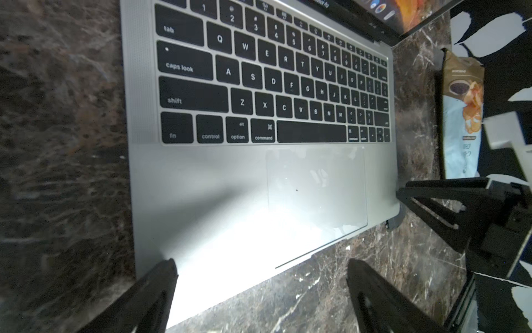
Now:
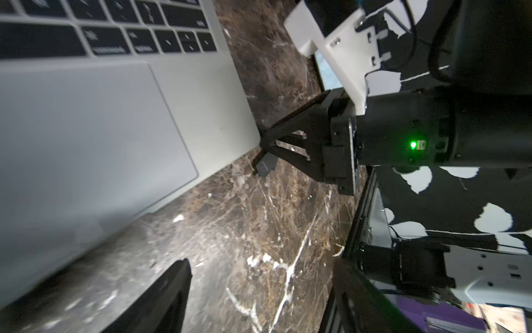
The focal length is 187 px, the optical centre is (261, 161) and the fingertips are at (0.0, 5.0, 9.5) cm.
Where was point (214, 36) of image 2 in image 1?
[391, 131]
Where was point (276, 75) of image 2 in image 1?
[412, 159]
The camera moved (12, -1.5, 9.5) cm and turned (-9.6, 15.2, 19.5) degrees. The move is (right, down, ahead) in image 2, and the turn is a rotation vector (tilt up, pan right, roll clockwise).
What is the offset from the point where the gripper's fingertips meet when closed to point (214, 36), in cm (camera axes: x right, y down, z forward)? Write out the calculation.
Same point in image 1: (391, 131)
Lens distortion: small
Corrected for the turn = (391, 131) rotated by (9.6, -15.2, -19.5) degrees = (313, 72)
Parallax in x = 313 - 214 = 99 px
Pixels from centre = 313 - 261 = 52 px
Depth = (focal length * move right - pixels from centre * move ahead) / parallax = (187 * 12 - 52 * 9.5) / 99 = (2244 - 494) / 99 = 1750 / 99 = 17.7 cm
Right of the camera ≈ -4.4 cm
Down from the camera ≈ -11.1 cm
Offset = (right, down, depth) - fingertips = (-4.4, -11.1, 17.7) - (0.0, 5.0, 9.5) = (-4.4, -16.1, 8.2) cm
Between the fingers? no
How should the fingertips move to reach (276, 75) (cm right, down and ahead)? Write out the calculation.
Same point in image 1: (412, 159)
Lens distortion: small
Corrected for the turn = (412, 159) rotated by (9.6, -15.2, -19.5) degrees = (335, 93)
Parallax in x = 335 - 276 = 59 px
Pixels from centre = 335 - 261 = 74 px
Depth = (focal length * move right - pixels from centre * move ahead) / parallax = (187 * 12 - 74 * 9.5) / 59 = (2244 - 703) / 59 = 1541 / 59 = 26.1 cm
Right of the camera ≈ 2.1 cm
Down from the camera ≈ -11.3 cm
Offset = (right, down, depth) - fingertips = (2.1, -11.3, 26.1) - (0.0, 5.0, 9.5) = (2.1, -16.3, 16.6) cm
Between the fingers? no
